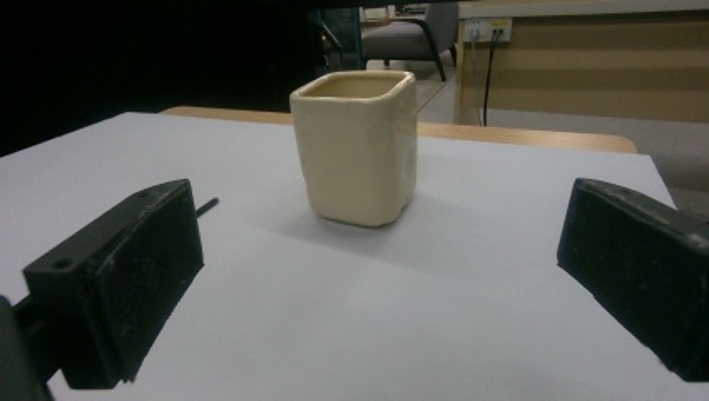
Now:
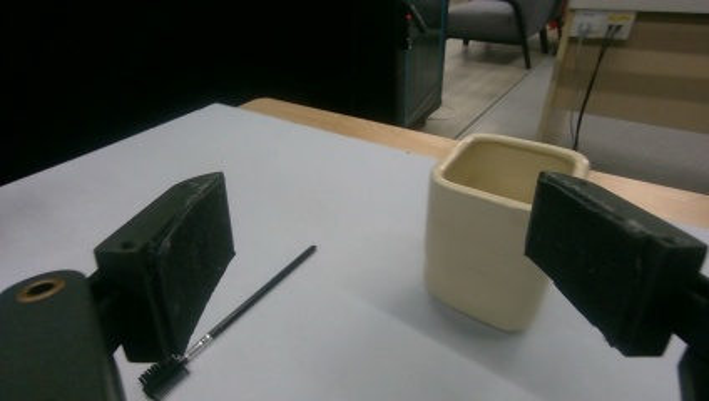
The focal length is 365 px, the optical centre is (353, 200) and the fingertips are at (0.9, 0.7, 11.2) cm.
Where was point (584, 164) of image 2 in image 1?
[408, 78]
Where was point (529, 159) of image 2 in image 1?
[377, 86]
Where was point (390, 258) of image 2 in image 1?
[285, 198]
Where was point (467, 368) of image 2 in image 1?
[344, 257]
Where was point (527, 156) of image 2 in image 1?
[375, 82]
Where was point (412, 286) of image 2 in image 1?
[303, 213]
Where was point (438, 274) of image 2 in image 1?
[316, 189]
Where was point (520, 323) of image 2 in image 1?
[390, 216]
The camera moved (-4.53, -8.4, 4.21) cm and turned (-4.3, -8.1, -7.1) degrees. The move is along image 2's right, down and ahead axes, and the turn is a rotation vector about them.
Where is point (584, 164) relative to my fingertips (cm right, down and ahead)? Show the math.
Match in image 1: (408, 78)
Lens distortion: small
Corrected for the turn = (408, 78) rotated by (4.3, 8.1, 7.1) degrees = (482, 53)
Shift in y = 53 - 164 = -111 px
Pixels from centre = 53 - 200 = -147 px
Depth = (focal length · move down - pixels from centre · move ahead) / shift = (365 · (-8.4) - (-147) · 4.21) / (-111) = (-3066 - (-618.87)) / (-111) = -2447.13 / (-111) = 22.0 cm
Right of the camera = (x - centre x) · depth / focal length = (584 - 353) · 22.0 / 365 = 13.9 cm
Down from the camera = (y - centre y) · depth / focal length = (164 - 200) · 22.0 / 365 = -2.2 cm
Offset = (right, down, depth) - fingertips = (13.9, -2.2, 22.0) - (0.9, 0.7, 11.2) = (13.0, -2.9, 10.8) cm
If I closed now, would that point be between the fingertips? no
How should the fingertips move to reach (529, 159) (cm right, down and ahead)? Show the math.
Match in image 1: (377, 86)
Lens distortion: small
Corrected for the turn = (377, 86) rotated by (4.3, 8.1, 7.1) degrees = (447, 60)
Shift in y = 60 - 159 = -99 px
Pixels from centre = 60 - 200 = -140 px
Depth = (focal length · move down - pixels from centre · move ahead) / shift = (365 · (-8.4) - (-140) · 4.21) / (-99) = (-3066 - (-589.4)) / (-99) = -2476.6 / (-99) = 25.0 cm
Right of the camera = (x - centre x) · depth / focal length = (529 - 353) · 25.0 / 365 = 12.1 cm
Down from the camera = (y - centre y) · depth / focal length = (159 - 200) · 25.0 / 365 = -2.8 cm
Offset = (right, down, depth) - fingertips = (12.1, -2.8, 25.0) - (0.9, 0.7, 11.2) = (11.2, -3.5, 13.8) cm
If I closed now, would that point be between the fingertips? no
